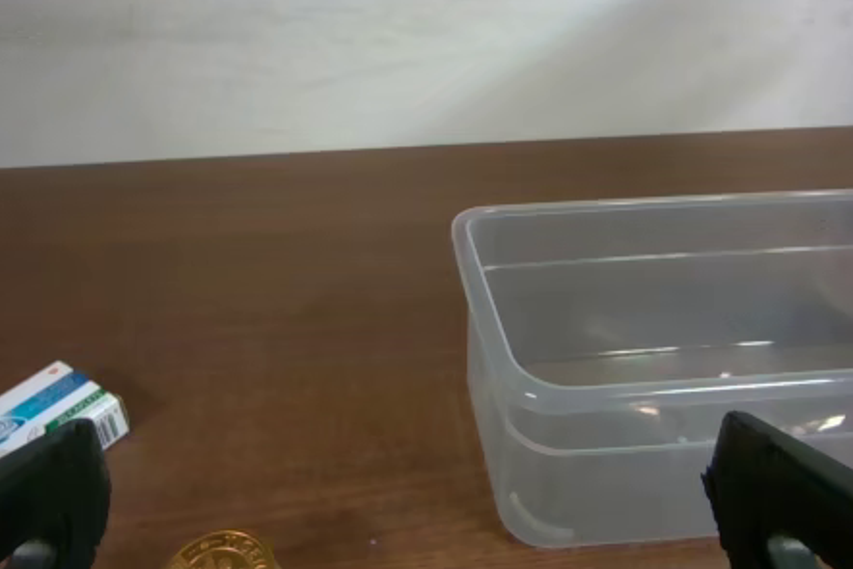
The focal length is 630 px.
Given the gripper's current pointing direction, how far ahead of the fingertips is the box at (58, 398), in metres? 0.164 m
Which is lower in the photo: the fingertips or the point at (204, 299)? the fingertips
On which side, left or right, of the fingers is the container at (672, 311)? right
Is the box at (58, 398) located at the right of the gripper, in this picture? no
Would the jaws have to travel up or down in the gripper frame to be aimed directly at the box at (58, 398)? down
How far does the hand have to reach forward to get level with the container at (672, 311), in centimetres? 22.1 cm
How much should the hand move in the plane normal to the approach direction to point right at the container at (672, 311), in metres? 0.143 m to the right, 0.122 m down
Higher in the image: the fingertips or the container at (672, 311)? the container at (672, 311)
